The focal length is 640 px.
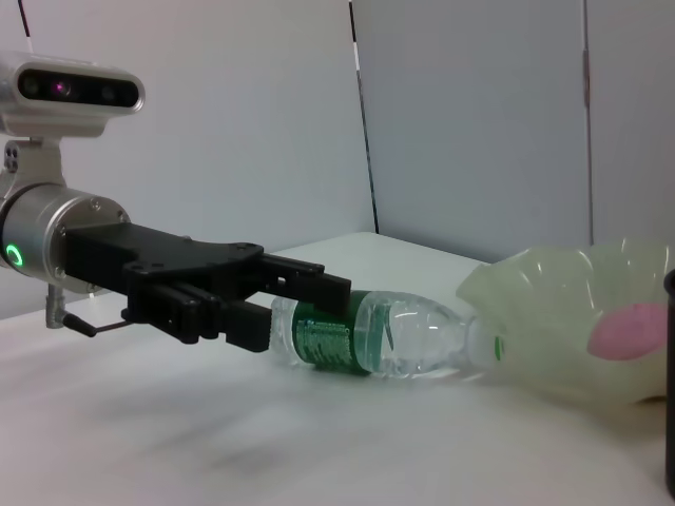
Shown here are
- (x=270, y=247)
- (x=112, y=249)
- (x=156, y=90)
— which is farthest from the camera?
(x=270, y=247)

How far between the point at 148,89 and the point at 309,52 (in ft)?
0.709

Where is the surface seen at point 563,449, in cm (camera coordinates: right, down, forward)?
(12.2, 10.9, 36.0)

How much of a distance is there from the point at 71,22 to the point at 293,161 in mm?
311

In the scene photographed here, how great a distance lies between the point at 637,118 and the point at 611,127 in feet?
0.085

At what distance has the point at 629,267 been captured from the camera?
1.697ft

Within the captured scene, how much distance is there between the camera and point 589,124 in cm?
56.4

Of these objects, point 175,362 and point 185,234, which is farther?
point 185,234

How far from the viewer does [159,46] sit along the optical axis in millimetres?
776

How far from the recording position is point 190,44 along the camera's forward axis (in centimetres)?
79.0

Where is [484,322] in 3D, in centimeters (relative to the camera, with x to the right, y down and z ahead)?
(9.2, 4.4, 41.9)

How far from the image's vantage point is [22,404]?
0.509 meters

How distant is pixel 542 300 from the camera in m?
0.509

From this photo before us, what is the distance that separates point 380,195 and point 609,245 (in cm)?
42.6

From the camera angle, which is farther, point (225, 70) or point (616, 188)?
point (225, 70)

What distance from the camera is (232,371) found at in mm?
518

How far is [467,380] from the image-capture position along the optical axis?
1.489ft

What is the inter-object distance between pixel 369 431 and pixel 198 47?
1.876ft

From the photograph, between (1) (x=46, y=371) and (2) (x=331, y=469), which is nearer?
(2) (x=331, y=469)

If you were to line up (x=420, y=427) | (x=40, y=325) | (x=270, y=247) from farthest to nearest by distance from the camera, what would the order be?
(x=270, y=247) > (x=40, y=325) > (x=420, y=427)

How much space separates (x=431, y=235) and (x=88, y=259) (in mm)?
541

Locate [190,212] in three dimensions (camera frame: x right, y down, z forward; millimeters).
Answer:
(-200, -55, 831)

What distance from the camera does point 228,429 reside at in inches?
16.86
